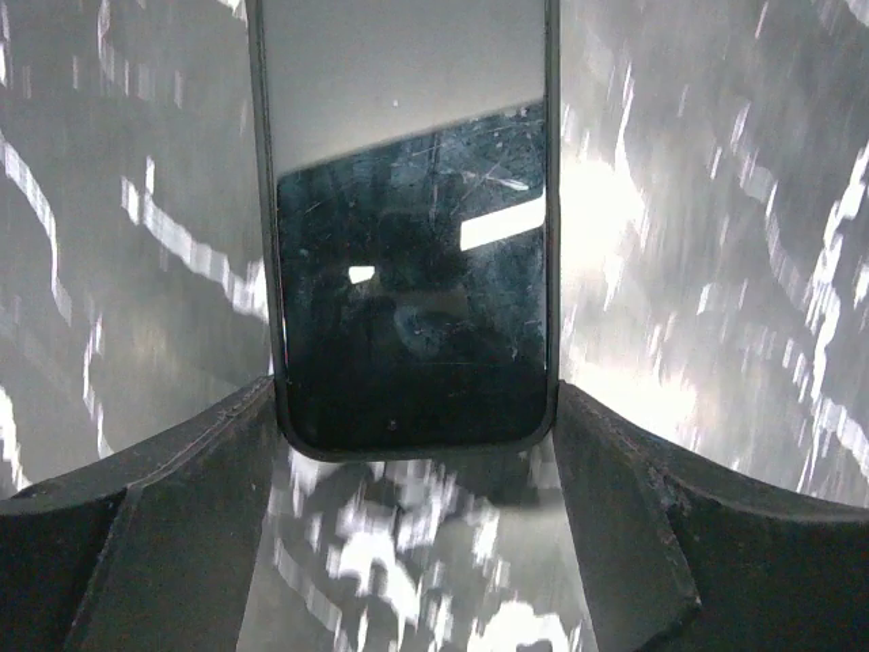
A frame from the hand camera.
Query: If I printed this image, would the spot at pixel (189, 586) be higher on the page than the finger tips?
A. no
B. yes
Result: A
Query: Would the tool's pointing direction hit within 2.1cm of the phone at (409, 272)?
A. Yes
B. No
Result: B
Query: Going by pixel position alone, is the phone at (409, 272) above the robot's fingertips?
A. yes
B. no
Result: A
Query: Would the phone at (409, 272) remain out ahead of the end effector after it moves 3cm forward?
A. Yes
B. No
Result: B
